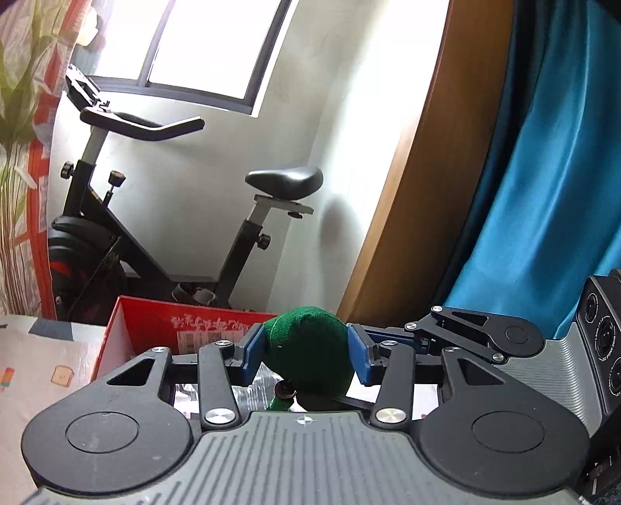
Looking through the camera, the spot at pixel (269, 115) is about 1053 millimetres away.
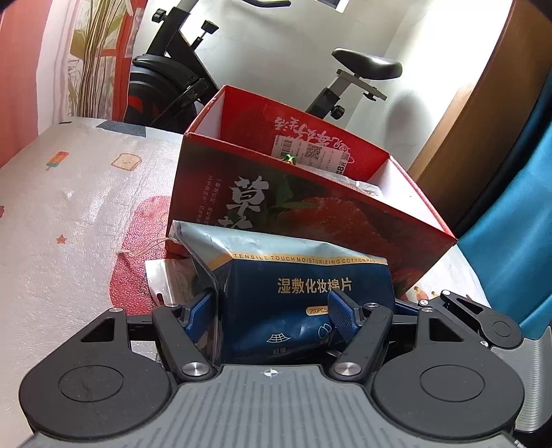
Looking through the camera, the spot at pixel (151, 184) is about 313 millimetres away.
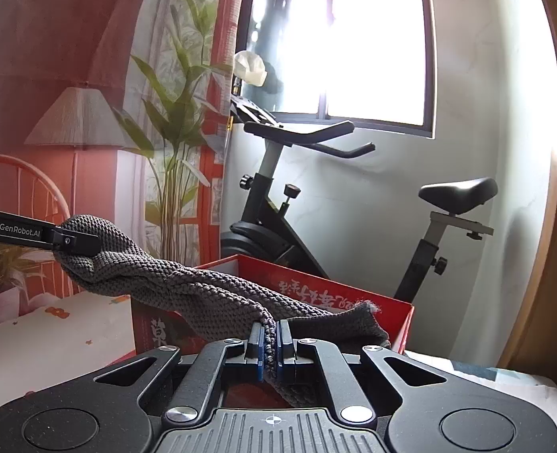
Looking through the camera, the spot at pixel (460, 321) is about 1003 millimetres away.
